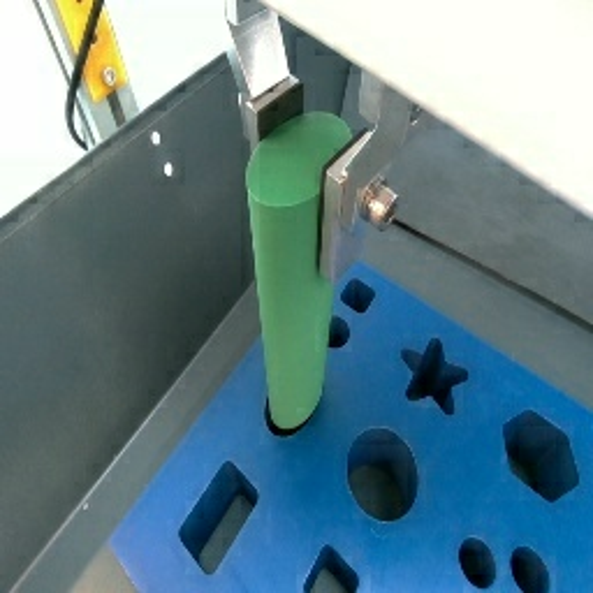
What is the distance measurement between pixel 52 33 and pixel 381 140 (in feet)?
0.88

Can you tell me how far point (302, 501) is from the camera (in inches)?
8.41

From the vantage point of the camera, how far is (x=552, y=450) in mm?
236

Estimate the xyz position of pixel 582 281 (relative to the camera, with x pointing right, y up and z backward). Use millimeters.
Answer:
(259, 10, -317)

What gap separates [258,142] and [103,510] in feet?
0.80

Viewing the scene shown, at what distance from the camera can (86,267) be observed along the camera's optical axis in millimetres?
244

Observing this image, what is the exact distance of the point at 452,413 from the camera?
0.780ft

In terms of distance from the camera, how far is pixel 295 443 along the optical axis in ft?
0.76

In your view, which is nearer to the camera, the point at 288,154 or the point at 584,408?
the point at 288,154

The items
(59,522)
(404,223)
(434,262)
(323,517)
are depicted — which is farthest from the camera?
(404,223)

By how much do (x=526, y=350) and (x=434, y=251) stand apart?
110 millimetres

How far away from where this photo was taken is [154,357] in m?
0.29

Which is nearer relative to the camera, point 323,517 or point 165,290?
point 323,517

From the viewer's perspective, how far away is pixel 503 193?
342 millimetres

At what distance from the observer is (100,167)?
23.9cm

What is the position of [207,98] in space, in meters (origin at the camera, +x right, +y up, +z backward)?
(-0.066, 0.118, -0.286)

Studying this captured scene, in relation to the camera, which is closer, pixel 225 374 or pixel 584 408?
pixel 584 408

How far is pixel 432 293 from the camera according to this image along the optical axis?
0.35 metres

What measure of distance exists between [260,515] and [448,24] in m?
0.20

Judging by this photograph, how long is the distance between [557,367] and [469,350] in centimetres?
10.9

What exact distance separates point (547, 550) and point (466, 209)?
0.24m

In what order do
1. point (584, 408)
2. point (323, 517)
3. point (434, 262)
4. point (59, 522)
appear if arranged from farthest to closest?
point (434, 262) → point (59, 522) → point (584, 408) → point (323, 517)

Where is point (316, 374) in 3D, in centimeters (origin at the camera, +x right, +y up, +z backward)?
(1.5, -3.2, -20.0)
